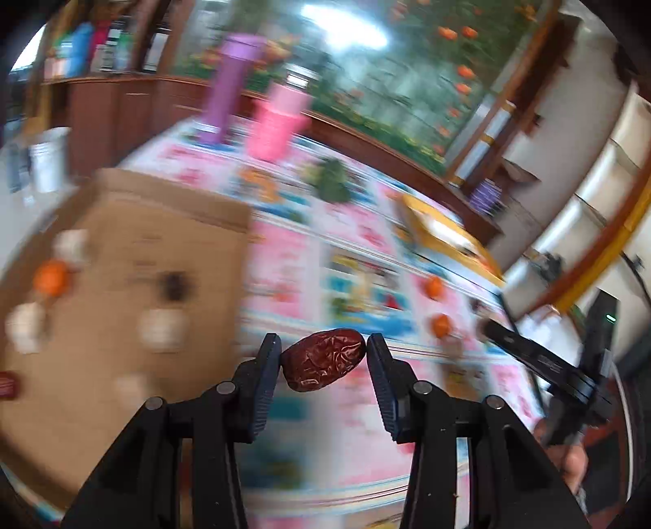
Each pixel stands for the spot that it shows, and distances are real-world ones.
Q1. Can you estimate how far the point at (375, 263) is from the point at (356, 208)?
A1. About 0.142 m.

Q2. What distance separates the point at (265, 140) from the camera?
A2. About 0.391 m.

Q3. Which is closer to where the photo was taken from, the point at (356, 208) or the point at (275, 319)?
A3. The point at (275, 319).

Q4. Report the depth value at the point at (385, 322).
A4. About 0.280 m.

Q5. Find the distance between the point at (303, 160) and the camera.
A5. About 0.489 m.

